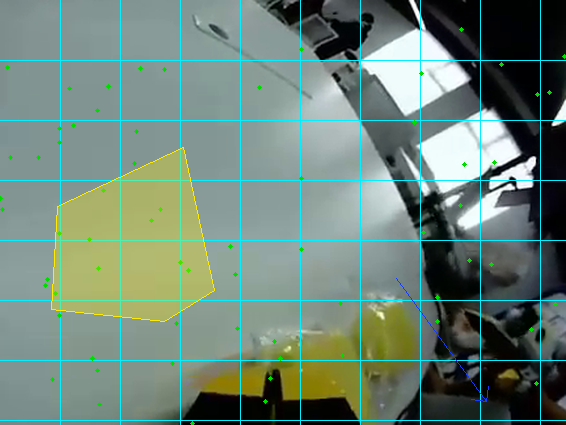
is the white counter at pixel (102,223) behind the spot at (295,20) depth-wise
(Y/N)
N.
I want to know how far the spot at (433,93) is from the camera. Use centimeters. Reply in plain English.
That's 415 cm.
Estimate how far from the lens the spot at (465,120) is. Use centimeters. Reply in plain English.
383 cm or so.
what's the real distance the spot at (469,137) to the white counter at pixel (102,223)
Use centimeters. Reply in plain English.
About 509 cm apart.
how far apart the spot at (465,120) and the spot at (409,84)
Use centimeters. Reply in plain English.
The distance is about 123 cm.
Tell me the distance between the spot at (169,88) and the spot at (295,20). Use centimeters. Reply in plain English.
Around 300 cm, point to point.
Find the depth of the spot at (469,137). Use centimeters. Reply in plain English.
The camera is 380 cm from the spot at (469,137).
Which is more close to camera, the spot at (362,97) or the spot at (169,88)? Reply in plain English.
The spot at (169,88) sits closer.
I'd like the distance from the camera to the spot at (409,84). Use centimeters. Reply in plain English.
Close to 440 cm.
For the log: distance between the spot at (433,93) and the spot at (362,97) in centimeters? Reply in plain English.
Straight line: 386 cm.
